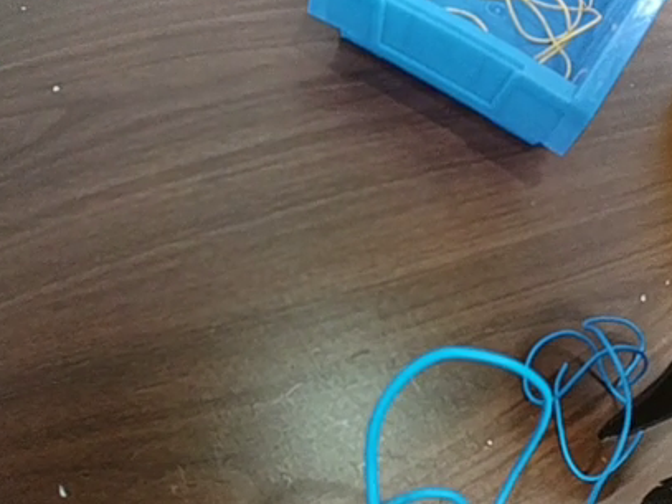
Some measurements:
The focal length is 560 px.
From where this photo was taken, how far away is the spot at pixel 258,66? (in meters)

0.287

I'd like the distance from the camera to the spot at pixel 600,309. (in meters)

0.248

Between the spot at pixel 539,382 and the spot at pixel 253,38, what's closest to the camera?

spot at pixel 539,382

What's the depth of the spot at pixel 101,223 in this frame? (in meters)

0.234

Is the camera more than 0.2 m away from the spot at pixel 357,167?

Yep

